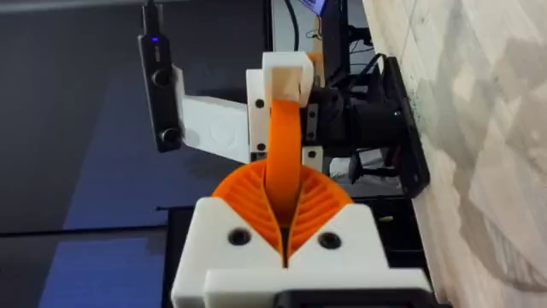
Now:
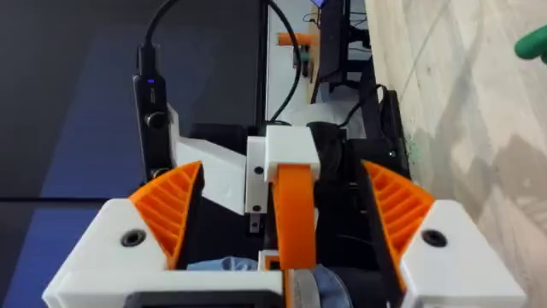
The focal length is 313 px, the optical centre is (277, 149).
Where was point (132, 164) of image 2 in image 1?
[150, 191]
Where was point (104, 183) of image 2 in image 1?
[123, 211]
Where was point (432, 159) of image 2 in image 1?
[436, 104]
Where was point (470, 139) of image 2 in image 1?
[468, 64]
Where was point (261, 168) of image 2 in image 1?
[261, 101]
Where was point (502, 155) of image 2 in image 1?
[500, 63]
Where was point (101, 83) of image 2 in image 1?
[118, 115]
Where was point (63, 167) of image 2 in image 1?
[84, 198]
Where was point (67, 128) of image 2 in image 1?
[86, 161]
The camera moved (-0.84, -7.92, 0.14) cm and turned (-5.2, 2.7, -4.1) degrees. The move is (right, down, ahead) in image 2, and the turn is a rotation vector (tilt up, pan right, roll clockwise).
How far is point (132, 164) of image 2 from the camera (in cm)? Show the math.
In image 1: (150, 191)
Lens distortion: small
Corrected for the turn = (150, 191) rotated by (5.2, -2.7, 4.1) degrees = (132, 153)
Disparity in y = 153 - 164 = -11 px
Pixels from centre = 153 - 149 = 4 px
Depth = (focal length * move down - pixels from centre * move ahead) / disparity = (313 * (-7.92) - 4 * 0.14) / (-11) = (-2478.96 - 0.56) / (-11) = -2479.52 / (-11) = 225.4 cm
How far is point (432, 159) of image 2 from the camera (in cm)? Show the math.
In image 1: (436, 104)
Lens distortion: small
Corrected for the turn = (436, 104) rotated by (5.2, -2.7, 4.1) degrees = (424, 87)
Disparity in y = 87 - 159 = -72 px
Pixels from centre = 87 - 149 = -62 px
Depth = (focal length * move down - pixels from centre * move ahead) / disparity = (313 * (-7.92) - (-62) * 0.14) / (-72) = (-2478.96 - (-8.68)) / (-72) = -2470.28 / (-72) = 34.3 cm
